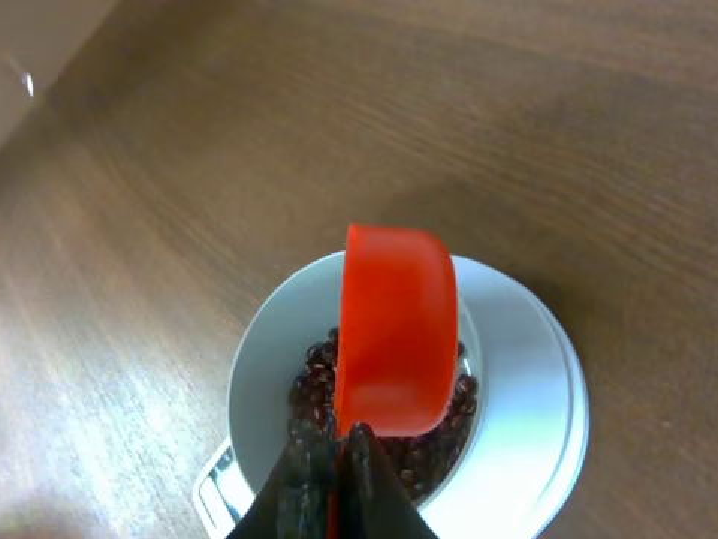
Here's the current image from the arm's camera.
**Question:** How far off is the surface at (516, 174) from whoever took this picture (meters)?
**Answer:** approx. 0.302 m

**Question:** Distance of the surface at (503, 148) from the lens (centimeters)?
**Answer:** approx. 31.4 cm

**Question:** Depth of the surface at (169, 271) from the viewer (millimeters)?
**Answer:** approx. 423 mm

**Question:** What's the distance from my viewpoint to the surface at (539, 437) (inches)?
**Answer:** approx. 8.0 in

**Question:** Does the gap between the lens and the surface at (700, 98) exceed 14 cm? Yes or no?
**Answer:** yes

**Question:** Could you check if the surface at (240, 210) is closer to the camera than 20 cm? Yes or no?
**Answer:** no

